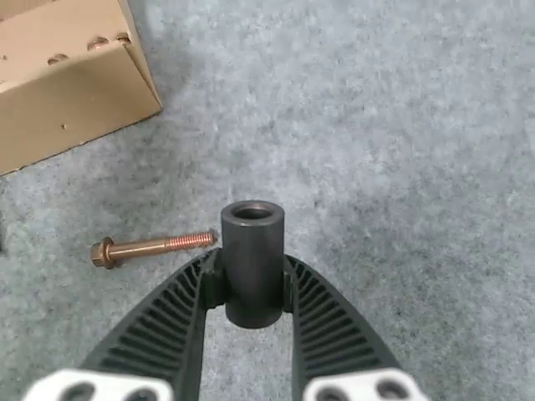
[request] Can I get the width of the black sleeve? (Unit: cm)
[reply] 1.9
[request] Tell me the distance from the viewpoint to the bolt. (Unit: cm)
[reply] 23.8
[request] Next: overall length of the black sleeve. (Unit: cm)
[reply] 4.3
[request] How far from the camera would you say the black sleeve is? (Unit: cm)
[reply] 11.5
